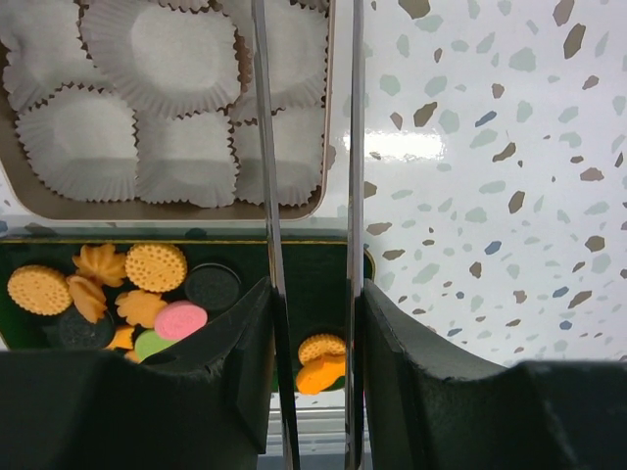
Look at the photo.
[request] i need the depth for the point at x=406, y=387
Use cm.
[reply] Approximately 7.0 centimeters
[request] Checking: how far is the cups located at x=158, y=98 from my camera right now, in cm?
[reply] Approximately 23.4 centimeters
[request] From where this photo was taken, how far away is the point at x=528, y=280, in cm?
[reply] Approximately 36.4 centimeters
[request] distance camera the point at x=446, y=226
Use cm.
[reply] Approximately 32.4 centimeters
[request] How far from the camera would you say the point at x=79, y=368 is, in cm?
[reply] Approximately 3.3 centimeters
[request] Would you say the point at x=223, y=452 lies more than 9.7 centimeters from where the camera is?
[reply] No
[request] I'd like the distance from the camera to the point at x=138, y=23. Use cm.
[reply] Approximately 21.9 centimeters
